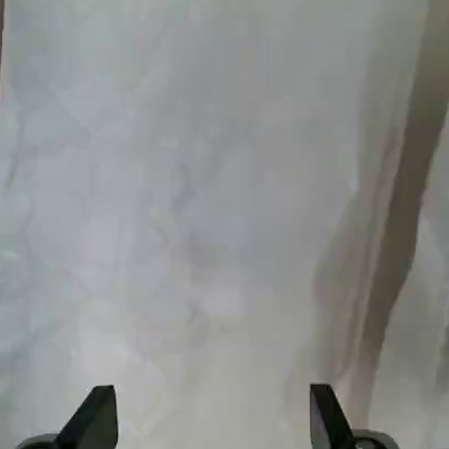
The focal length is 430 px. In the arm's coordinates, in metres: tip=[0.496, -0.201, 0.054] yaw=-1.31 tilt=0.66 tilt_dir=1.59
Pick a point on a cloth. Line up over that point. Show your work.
Cloth: at (221, 145)
Where the gripper would land: (285, 367)
Gap right in the picture ≈ -0.034 m
Gap up in the picture ≈ 0.106 m
Picture right, in the arm's axes = (cos(yaw), sin(yaw)) = (cos(-1.31), sin(-1.31)) = (0.258, -0.966)
Picture up, in the arm's axes = (-sin(yaw), cos(yaw)) = (0.966, 0.258)
Move = gap right × picture right + gap up × picture up = -0.034 × (0.258, -0.966) + 0.106 × (0.966, 0.258) = (0.094, 0.060) m
Target = tip + move = (0.496, -0.201) + (0.094, 0.060) = (0.590, -0.141) m
Distance to move = √(0.094² + 0.060²) = 0.112 m
Lined up already (within 0.02 m)? 0.112 ≥ 0.02, so no
